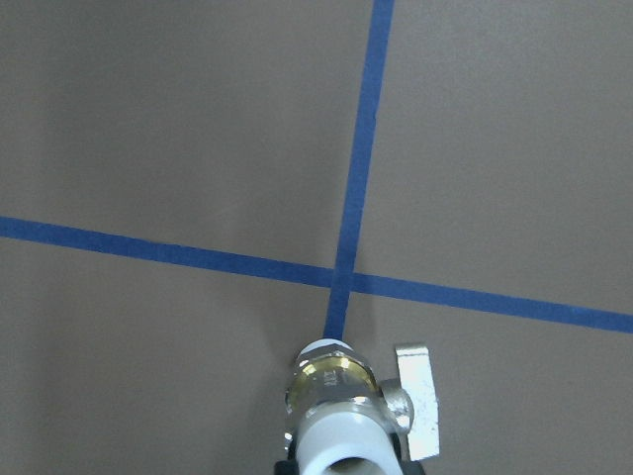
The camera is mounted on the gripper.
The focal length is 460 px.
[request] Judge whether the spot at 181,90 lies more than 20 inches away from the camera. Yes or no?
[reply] No.
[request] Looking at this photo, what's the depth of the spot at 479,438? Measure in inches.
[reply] Roughly 9.6 inches.
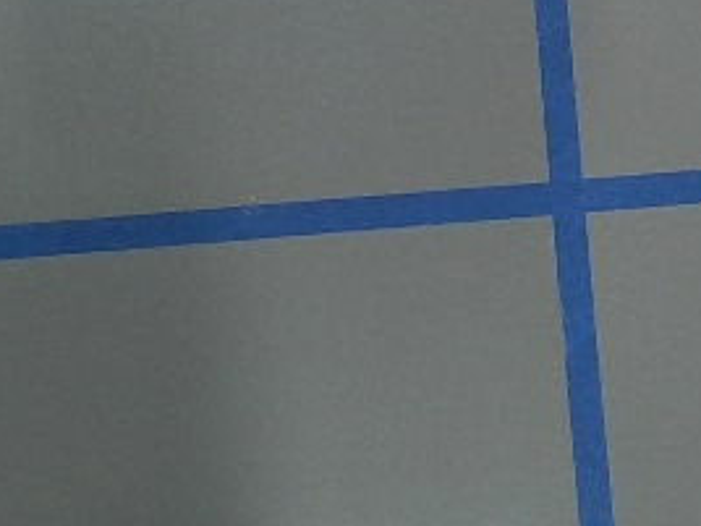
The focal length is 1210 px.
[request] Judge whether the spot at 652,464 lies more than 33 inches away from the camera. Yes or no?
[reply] No.
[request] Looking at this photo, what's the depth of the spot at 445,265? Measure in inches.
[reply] Roughly 13.9 inches.
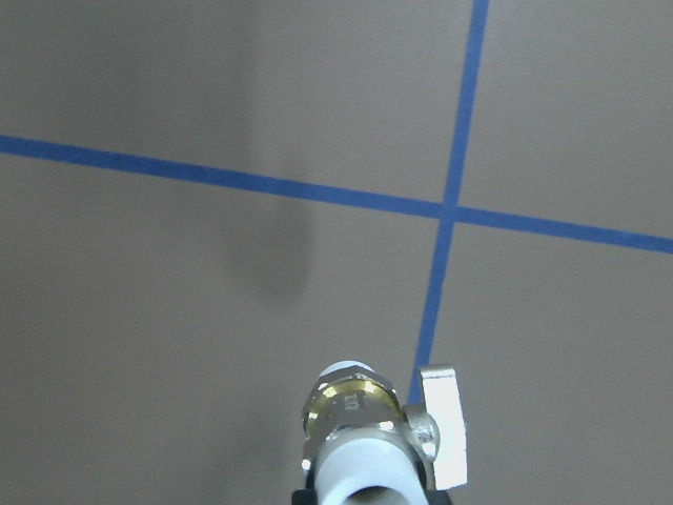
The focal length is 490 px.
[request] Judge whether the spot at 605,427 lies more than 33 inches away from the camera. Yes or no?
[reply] No.
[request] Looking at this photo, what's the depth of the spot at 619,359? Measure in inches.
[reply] Roughly 13.2 inches.
